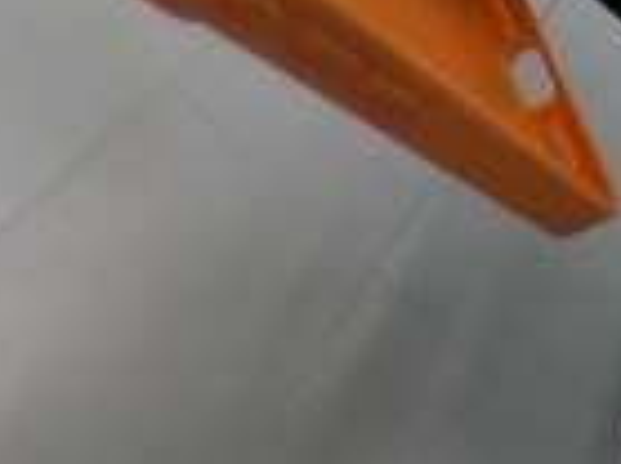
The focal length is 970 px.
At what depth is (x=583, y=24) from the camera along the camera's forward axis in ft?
1.634

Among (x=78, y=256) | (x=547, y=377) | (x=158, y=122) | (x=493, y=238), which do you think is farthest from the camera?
(x=493, y=238)

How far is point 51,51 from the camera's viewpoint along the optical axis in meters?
0.303

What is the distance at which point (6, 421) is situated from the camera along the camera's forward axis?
0.765 feet

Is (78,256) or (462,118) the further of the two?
(78,256)

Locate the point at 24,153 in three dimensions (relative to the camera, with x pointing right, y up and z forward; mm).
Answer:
(-84, 23, 277)

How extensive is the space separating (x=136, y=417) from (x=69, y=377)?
2.1 cm

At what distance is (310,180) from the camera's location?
33.9cm

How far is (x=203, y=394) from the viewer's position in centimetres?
27.1

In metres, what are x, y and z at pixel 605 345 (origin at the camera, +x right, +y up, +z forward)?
(0.105, -0.042, 0.380)

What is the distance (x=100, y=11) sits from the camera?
32.4 centimetres

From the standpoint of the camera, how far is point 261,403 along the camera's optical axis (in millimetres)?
280

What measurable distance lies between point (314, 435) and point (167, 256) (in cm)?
6.7

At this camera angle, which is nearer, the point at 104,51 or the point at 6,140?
the point at 6,140

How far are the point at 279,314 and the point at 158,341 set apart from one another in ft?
0.147

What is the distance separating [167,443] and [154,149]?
98 mm

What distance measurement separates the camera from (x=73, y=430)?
24.2 cm

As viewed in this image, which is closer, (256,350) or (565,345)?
(256,350)

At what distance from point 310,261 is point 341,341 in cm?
2.8

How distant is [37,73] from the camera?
0.967 ft

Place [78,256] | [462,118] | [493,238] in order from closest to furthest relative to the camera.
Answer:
1. [462,118]
2. [78,256]
3. [493,238]

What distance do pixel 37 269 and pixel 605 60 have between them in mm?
327

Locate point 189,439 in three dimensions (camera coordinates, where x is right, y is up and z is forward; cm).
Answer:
(-3.3, -5.6, 26.1)
